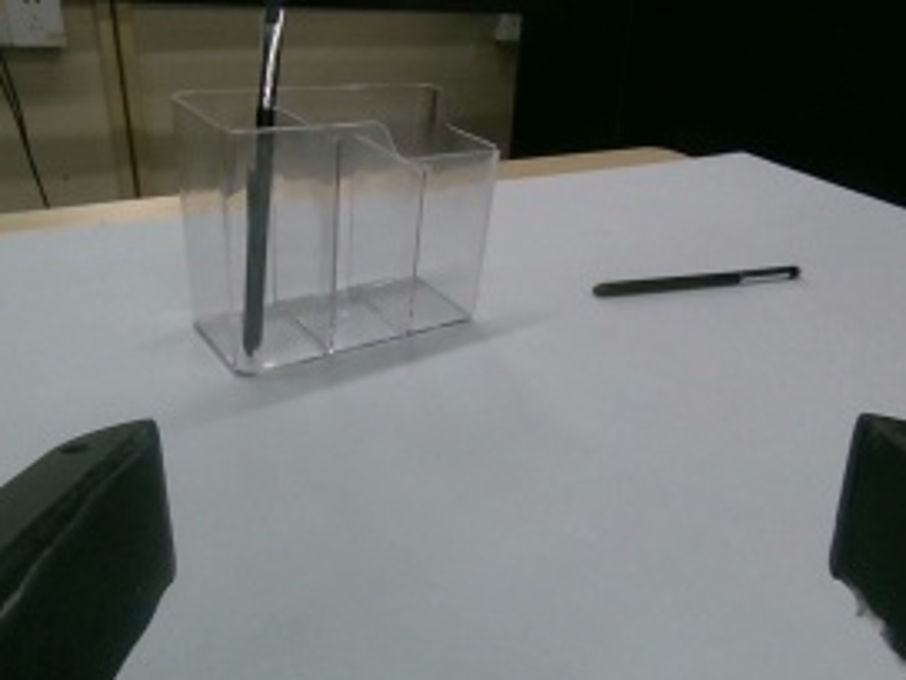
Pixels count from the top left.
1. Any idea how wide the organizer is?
approx. 13.3 centimetres
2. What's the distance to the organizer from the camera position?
approx. 28.2 centimetres
